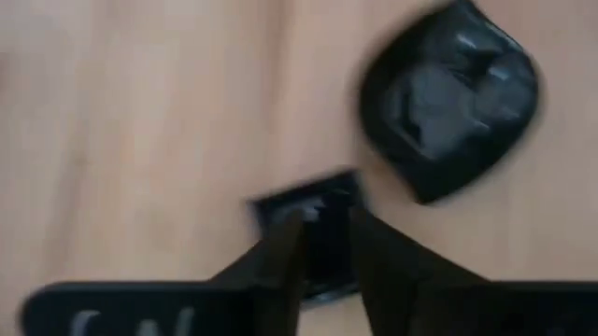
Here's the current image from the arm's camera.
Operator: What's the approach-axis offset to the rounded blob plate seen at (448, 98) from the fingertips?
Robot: 0.055 m
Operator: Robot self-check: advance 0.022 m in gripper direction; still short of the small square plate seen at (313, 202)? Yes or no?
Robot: yes
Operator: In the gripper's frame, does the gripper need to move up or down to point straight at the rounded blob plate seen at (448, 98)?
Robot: up
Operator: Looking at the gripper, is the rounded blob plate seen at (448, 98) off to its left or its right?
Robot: right
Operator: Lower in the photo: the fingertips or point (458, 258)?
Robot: point (458, 258)
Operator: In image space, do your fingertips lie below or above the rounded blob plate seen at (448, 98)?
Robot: below
